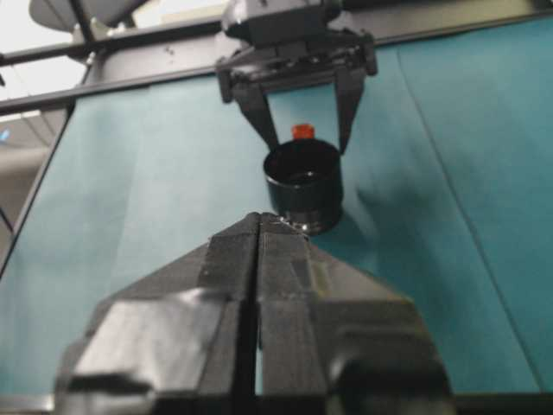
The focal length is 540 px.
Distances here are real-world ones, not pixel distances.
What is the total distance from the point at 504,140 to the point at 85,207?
46.6 cm

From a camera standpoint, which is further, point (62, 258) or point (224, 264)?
point (62, 258)

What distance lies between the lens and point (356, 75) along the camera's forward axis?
17.65 inches

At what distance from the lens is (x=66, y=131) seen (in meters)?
0.742

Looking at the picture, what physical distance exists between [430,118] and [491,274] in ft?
0.811

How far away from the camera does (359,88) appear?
1.488 ft

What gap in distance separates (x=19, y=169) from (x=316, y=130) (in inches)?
15.94

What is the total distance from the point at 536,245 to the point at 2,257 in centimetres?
52.2

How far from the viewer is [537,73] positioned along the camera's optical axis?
0.671 m

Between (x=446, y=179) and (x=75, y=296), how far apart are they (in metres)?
0.379

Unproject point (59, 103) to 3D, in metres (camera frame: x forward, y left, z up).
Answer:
(0.815, 0.347, 0.197)

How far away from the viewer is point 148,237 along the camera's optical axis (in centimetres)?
54.9

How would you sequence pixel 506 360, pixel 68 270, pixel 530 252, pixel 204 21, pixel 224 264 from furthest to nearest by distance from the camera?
pixel 204 21, pixel 68 270, pixel 530 252, pixel 506 360, pixel 224 264

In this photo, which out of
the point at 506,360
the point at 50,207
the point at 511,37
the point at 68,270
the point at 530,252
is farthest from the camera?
the point at 511,37

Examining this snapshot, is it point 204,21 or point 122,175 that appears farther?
point 204,21

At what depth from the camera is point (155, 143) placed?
2.238 ft

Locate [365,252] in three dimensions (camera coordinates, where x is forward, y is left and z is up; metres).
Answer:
(0.488, -0.070, -0.018)

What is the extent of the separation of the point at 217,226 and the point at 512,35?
51.7 centimetres

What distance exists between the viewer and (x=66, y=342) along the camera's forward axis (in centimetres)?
46.3

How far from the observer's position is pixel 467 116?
2.049ft

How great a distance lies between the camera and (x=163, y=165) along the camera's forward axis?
641 mm

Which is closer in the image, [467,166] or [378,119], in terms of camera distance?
[467,166]

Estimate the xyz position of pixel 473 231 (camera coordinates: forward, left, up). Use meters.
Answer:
(0.489, -0.169, 0.001)
